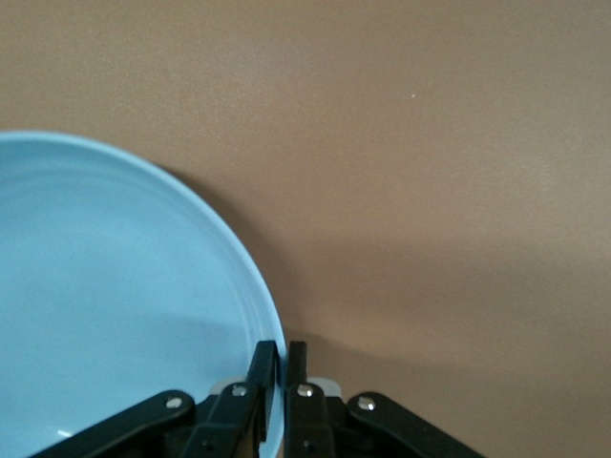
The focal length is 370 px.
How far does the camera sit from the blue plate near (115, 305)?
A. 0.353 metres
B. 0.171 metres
B
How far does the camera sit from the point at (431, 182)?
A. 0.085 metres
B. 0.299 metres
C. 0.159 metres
C
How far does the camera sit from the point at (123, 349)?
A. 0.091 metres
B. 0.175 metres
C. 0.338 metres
B
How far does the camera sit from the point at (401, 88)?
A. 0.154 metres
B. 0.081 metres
A
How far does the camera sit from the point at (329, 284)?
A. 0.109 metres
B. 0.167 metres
B
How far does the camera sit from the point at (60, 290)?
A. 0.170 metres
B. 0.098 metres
A
